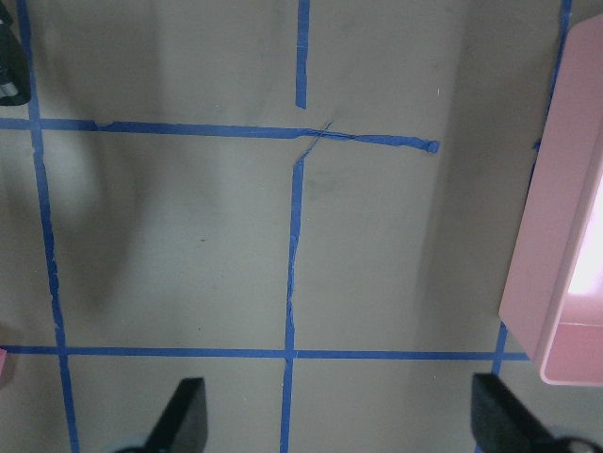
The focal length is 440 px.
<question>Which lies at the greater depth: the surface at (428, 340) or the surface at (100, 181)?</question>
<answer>the surface at (428, 340)</answer>
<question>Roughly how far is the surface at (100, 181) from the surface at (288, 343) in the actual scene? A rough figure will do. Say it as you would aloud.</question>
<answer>two hundred fifty-one millimetres</answer>
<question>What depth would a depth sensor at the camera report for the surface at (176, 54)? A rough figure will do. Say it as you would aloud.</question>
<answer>three hundred eighty-nine millimetres</answer>
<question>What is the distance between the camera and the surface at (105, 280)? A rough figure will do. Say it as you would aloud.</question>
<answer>four hundred forty-four millimetres</answer>
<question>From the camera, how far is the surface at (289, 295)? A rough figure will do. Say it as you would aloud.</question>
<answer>four hundred fifty-eight millimetres</answer>
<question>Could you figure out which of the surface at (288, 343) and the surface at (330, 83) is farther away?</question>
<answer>the surface at (288, 343)</answer>
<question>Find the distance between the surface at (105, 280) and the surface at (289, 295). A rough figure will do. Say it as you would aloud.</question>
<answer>one hundred eighty-eight millimetres</answer>
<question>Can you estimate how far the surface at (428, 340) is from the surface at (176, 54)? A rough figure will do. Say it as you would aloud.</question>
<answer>three hundred eighty-five millimetres</answer>
